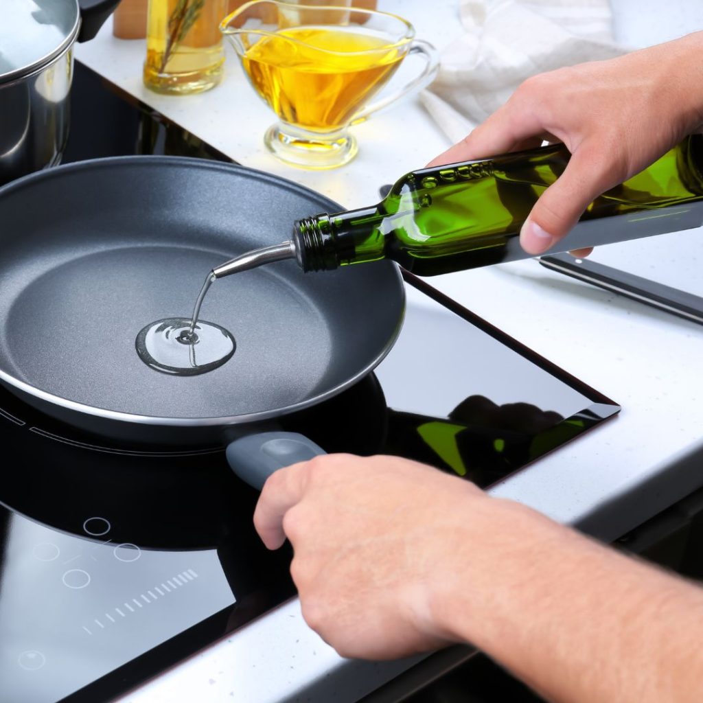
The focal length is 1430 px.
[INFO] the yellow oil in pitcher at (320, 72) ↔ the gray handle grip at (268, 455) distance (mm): 379
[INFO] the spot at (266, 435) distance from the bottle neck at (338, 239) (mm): 127
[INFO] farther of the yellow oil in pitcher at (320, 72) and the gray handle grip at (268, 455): yellow oil in pitcher
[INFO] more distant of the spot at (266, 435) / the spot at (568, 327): spot at (568, 327)
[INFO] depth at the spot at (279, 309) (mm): 924
